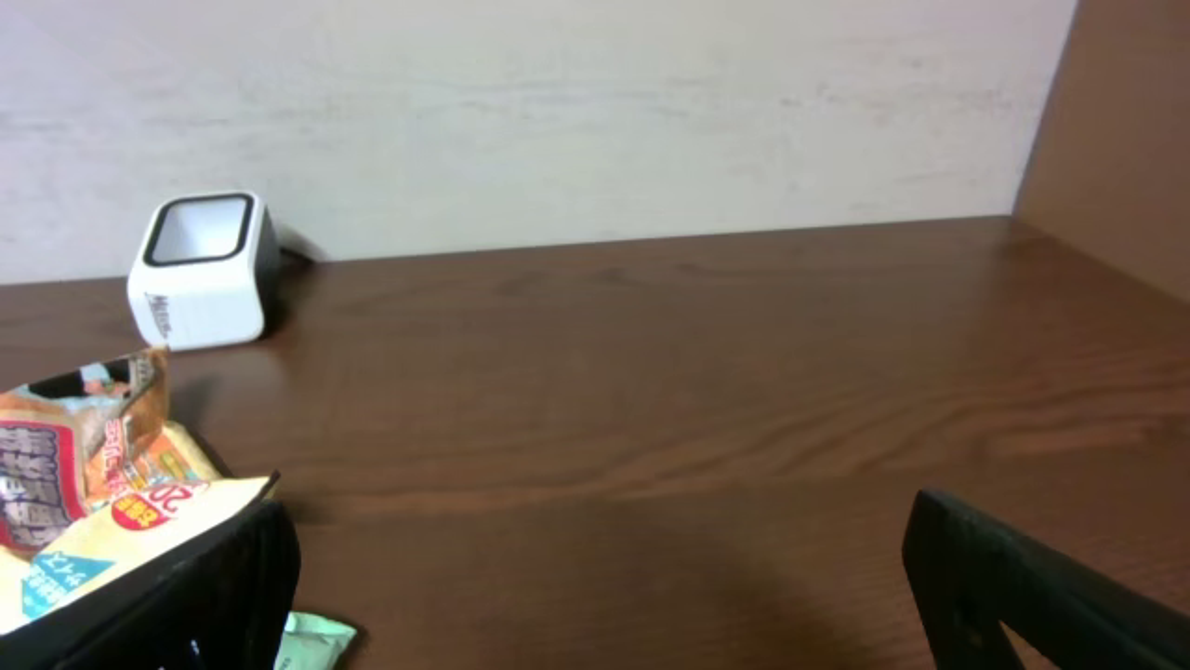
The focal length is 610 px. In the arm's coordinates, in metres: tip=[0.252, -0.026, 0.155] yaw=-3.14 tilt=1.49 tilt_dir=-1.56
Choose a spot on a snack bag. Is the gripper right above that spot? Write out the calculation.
Snack bag: at (95, 475)
Going straight down, the gripper lands: below the image
Gap right in the image ≈ -0.274 m
Gap up in the image ≈ 0.174 m
Image right, in the arm's axes = (cos(yaw), sin(yaw)) = (cos(-3.14), sin(-3.14)) = (-1.000, -0.002)
Image up, in the arm's axes = (-sin(yaw), cos(yaw)) = (0.002, -1.000)
Move = gap right · image right + gap up · image up = -0.274 · (-1.000, -0.002) + 0.174 · (0.002, -1.000) = (0.274, -0.173) m
Target = tip + move = (0.252, -0.026) + (0.274, -0.173) = (0.526, -0.199) m
Length of the move = √(0.274² + (-0.173)²) = 0.324 m
Lined up (within 0.02 m)? 0.324 ≥ 0.02, so no
